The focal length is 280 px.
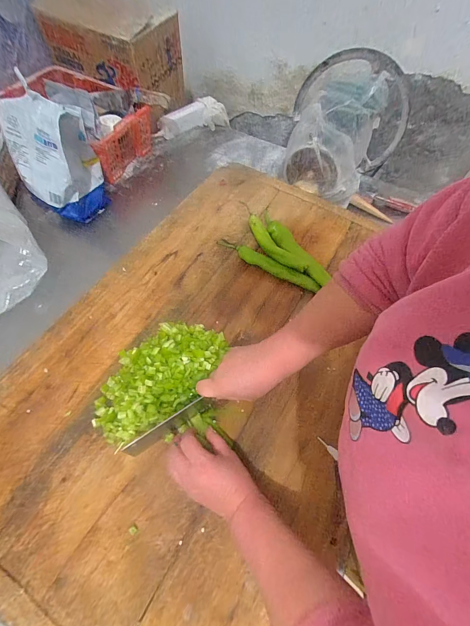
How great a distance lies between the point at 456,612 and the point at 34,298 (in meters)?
0.742

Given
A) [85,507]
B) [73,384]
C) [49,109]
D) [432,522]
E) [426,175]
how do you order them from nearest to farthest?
[432,522], [85,507], [73,384], [49,109], [426,175]

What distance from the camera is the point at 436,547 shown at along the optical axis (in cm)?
15.5

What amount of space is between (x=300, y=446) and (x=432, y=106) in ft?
3.523

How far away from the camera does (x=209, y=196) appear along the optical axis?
0.696 metres

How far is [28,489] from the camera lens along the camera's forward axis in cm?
38.7

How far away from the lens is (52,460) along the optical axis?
0.406 m

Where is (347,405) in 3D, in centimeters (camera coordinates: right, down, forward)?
(10.8, 8.8, 27.0)

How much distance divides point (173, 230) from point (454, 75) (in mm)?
947

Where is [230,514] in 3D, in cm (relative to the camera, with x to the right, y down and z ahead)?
(-0.5, 24.7, 34.5)

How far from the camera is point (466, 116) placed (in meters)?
0.873

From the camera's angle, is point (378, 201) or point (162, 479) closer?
point (162, 479)

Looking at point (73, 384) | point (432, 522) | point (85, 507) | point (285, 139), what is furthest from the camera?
point (285, 139)

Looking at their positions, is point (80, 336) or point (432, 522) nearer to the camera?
point (432, 522)

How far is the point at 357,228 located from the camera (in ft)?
2.201

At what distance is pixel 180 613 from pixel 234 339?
374 mm

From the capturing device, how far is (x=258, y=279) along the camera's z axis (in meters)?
0.584

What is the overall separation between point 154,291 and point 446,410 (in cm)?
49.8

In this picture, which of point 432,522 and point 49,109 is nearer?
point 432,522

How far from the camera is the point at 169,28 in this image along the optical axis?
0.766 m

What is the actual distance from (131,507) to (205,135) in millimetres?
1027

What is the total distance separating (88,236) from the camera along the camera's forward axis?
75.1 cm

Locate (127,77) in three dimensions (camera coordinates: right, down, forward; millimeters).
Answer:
(-306, -669, 797)
